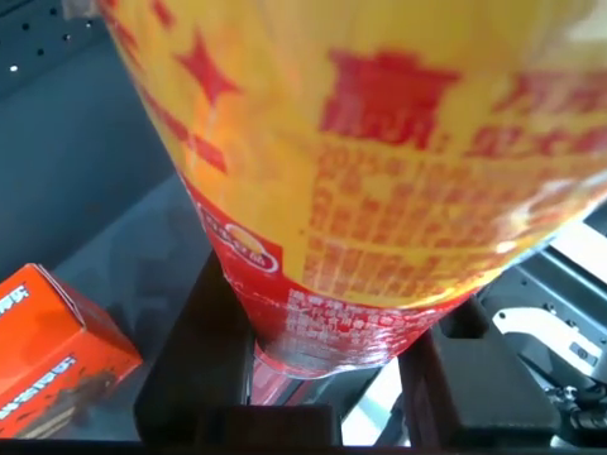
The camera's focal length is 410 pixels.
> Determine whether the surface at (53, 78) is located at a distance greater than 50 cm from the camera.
nope
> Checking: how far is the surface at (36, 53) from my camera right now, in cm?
around 32 cm
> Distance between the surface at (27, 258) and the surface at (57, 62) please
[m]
around 0.18 m
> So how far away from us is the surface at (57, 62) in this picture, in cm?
around 34 cm
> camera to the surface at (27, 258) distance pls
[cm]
around 27 cm
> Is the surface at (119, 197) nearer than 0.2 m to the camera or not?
nope
